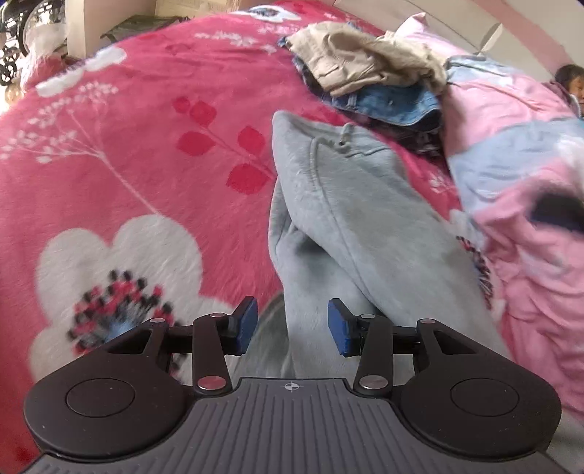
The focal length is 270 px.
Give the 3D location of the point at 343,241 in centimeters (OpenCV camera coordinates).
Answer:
(3.4, 0.2, 18.3)

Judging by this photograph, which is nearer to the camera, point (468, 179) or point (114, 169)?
point (114, 169)

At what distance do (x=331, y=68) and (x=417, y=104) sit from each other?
16.0 cm

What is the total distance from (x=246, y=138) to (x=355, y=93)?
0.697ft

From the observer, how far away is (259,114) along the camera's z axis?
0.364m

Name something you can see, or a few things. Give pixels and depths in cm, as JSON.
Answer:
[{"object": "pink flowered blanket", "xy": [127, 164], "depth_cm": 25.6}]

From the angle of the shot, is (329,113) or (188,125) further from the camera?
(329,113)

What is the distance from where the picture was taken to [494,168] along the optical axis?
34.9cm

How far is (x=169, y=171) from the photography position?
0.273 meters

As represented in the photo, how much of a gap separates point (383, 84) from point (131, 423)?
50.1 cm

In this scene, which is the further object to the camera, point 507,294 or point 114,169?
point 507,294

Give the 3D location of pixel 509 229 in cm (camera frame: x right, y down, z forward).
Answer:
(31.5, -1.3, 30.6)

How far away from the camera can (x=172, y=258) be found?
0.227m

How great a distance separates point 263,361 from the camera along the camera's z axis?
0.204 m

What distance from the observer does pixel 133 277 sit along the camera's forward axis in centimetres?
20.5

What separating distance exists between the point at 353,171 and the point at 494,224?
0.878 feet

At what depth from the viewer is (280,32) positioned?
547mm

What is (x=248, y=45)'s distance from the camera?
46.4 cm
